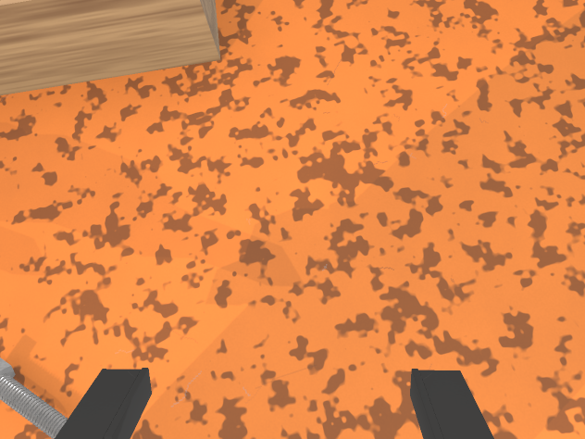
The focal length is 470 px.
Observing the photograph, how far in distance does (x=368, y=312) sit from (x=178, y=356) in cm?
7.6

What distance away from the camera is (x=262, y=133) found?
212mm

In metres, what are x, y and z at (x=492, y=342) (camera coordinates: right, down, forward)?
(0.074, 0.045, 0.175)

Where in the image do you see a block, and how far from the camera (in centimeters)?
(79, 24), 19.4 centimeters

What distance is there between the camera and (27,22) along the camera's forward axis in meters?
0.19

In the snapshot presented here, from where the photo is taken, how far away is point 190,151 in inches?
8.33

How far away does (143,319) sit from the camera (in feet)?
0.62

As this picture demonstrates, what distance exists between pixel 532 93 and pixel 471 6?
0.175ft

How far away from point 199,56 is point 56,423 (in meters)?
0.16

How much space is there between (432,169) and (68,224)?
0.520 ft

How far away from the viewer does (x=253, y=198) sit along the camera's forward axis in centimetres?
20.2

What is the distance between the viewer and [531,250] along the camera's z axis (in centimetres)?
18.5

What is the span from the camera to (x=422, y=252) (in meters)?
0.19

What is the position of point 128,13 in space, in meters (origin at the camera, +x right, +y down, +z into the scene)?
(-0.067, -0.084, 0.192)

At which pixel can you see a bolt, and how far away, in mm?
[16, 395], 173 mm

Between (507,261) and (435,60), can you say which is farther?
(435,60)

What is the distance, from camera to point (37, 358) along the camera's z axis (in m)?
0.19
